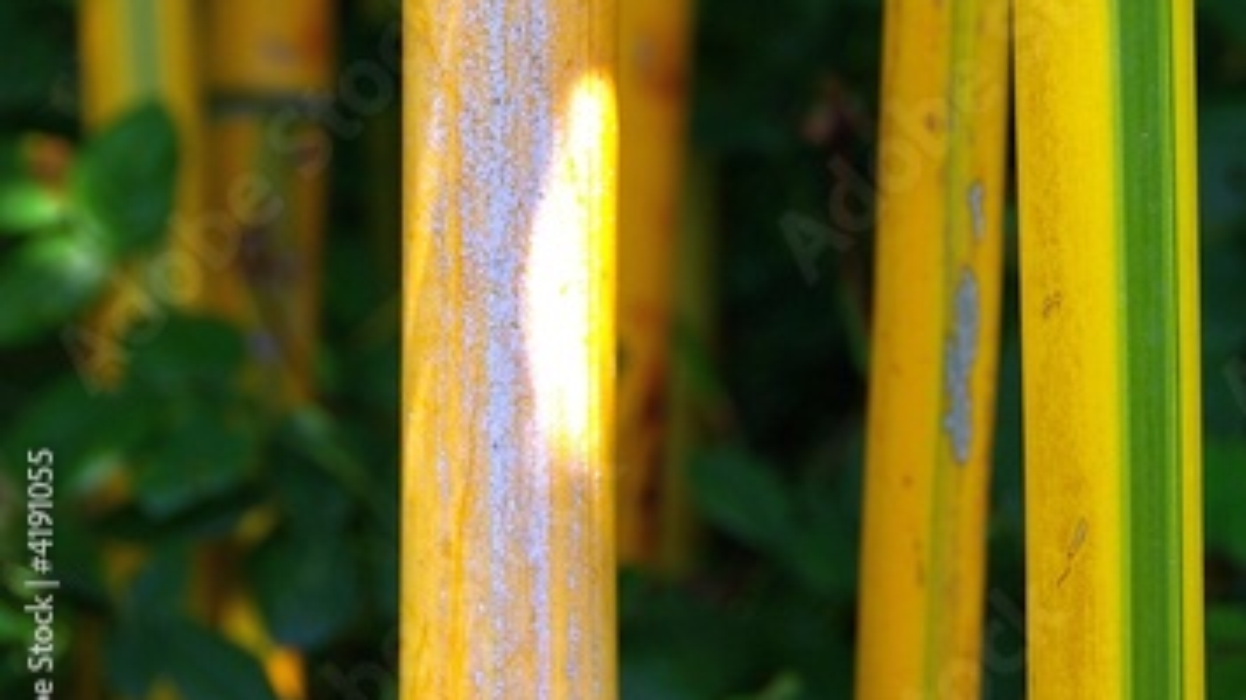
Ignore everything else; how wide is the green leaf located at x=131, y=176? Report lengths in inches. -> 1.1 in.
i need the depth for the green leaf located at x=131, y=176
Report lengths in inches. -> 46.9 in.
